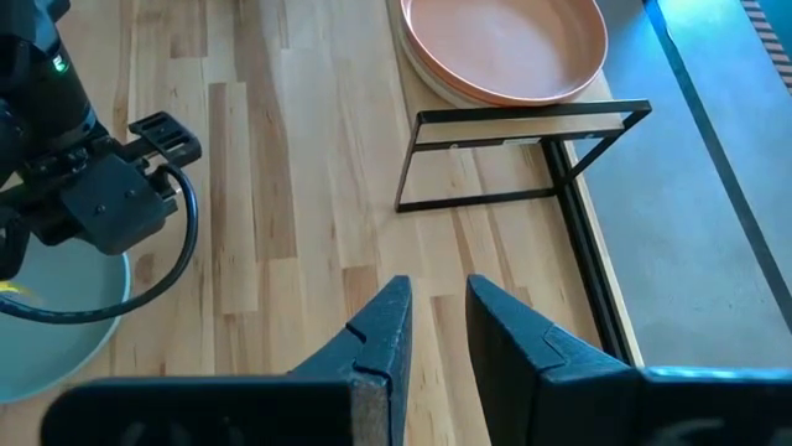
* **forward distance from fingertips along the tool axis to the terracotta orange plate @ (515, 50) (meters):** 0.314
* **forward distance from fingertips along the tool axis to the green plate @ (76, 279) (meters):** 0.251
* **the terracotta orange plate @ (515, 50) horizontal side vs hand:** right
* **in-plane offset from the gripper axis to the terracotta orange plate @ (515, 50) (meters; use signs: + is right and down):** 0.094, -0.076
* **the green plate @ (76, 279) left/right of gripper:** left
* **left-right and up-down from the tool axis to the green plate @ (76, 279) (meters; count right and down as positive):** -0.335, 0.133
